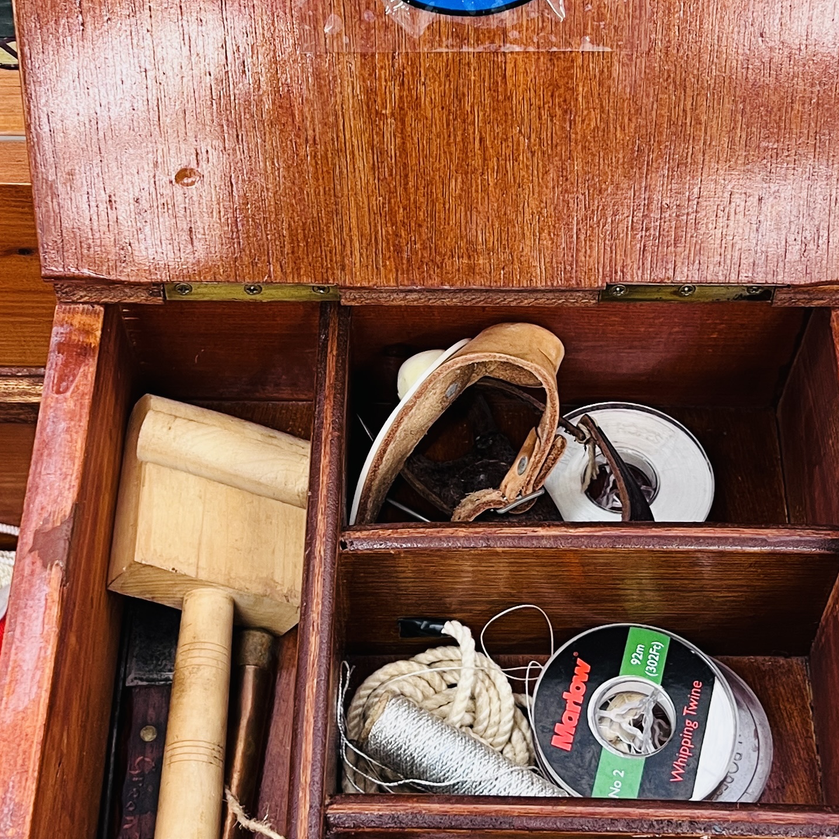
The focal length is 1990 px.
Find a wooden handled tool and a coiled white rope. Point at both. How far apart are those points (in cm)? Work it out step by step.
Wooden handled tool: pixel (213, 576), depth ≈ 87.2 cm
Coiled white rope: pixel (439, 696), depth ≈ 84.7 cm
Gap across the image ≈ 11.0 cm
Depth gap = 87.2 − 84.7 = 2.5 cm
Straight-line distance = √(gap across the image² + depth gap²) = √(11.0² + 2.5²) = 11.3 cm
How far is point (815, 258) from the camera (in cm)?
83.1
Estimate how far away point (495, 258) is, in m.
0.835
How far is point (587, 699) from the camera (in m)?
0.857
